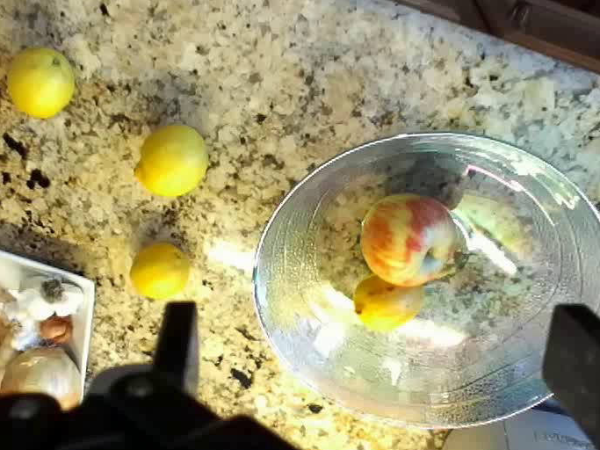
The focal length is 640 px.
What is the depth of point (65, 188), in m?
0.680
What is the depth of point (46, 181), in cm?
68.0
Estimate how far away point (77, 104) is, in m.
0.628
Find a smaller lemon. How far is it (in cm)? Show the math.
Position in the image: (42, 76)
Edges: (41, 47), (41, 118)
Apparent size = 118 - 47 = 71 px
Actual size ≈ 6.0 cm
Distance from the camera = focal length · actual size / apparent size = 640 · 6.0 / 71 = 54.1 cm
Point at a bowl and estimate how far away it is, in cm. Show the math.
Position in the image: (444, 373)
Edges: (435, 133), (435, 426)
Apparent size = 426 - 133 = 293 px
Actual size ≈ 27.6 cm
Distance from the camera = focal length · actual size / apparent size = 640 · 27.6 / 293 = 60.3 cm
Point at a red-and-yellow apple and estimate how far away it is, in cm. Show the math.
Position in the image: (413, 243)
Edges: (363, 255), (455, 222)
Apparent size = √((455 - 363)² + (255 - 222)²) = 98 px
Actual size ≈ 8.2 cm
Distance from the camera = focal length · actual size / apparent size = 640 · 8.2 / 98 = 53.6 cm
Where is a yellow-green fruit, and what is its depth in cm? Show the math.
Position in the image: (175, 156)
Edges: (162, 195), (184, 124)
Apparent size = √((184 - 162)² + (195 - 124)²) = 74 px
Actual size ≈ 6.7 cm
Distance from the camera = focal length · actual size / apparent size = 640 · 6.7 / 74 = 57.9 cm
